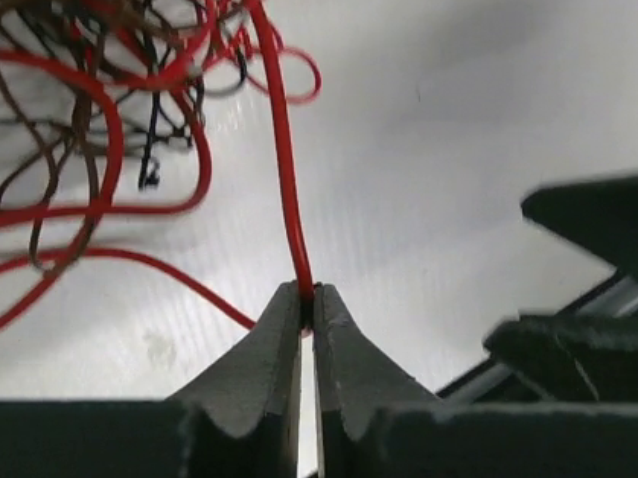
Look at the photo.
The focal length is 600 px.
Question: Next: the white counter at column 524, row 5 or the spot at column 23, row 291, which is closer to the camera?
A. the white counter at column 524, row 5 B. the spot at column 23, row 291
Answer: B.

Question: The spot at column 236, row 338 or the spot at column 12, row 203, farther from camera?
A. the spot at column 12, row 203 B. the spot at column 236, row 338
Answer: B.

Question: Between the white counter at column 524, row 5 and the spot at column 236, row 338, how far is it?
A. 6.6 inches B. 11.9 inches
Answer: A.

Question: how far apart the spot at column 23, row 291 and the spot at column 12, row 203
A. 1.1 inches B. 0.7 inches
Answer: A.

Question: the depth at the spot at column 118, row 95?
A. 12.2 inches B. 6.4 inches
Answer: B.

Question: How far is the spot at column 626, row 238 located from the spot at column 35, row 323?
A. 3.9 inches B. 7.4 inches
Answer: B.

